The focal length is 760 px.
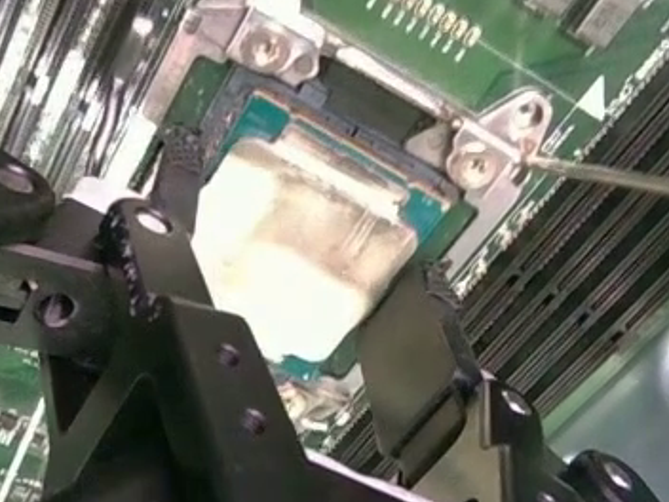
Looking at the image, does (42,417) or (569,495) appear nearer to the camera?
(569,495)

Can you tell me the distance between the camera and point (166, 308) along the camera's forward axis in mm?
88

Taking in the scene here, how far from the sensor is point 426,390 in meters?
0.129

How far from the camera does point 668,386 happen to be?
0.178 meters

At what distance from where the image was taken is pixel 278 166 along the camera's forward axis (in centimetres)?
14.1

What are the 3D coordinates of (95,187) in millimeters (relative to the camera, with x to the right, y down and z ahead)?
(-40, -11, 122)

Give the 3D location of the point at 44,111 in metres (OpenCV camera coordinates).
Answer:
(-0.055, -0.027, 0.139)

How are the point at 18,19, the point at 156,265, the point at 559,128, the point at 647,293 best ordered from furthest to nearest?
the point at 647,293, the point at 559,128, the point at 18,19, the point at 156,265

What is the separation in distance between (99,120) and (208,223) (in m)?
0.029

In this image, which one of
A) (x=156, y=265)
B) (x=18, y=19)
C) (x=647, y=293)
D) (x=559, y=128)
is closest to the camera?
(x=156, y=265)

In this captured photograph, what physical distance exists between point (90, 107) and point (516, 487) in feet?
0.327

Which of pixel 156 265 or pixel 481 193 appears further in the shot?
pixel 481 193

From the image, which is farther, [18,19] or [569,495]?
[18,19]

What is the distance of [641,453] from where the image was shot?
0.574 ft

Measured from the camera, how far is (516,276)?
16.5cm

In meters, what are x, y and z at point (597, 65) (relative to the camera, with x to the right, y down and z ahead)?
(0.048, -0.034, 0.148)

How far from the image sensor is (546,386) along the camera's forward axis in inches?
7.34

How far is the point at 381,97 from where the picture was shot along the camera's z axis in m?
0.145

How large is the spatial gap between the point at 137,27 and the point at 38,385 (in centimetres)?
9.1

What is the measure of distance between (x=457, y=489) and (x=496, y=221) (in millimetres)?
71

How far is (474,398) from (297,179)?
0.051m

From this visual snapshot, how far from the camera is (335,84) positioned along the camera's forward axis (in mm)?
143

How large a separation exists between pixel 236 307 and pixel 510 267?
58 millimetres
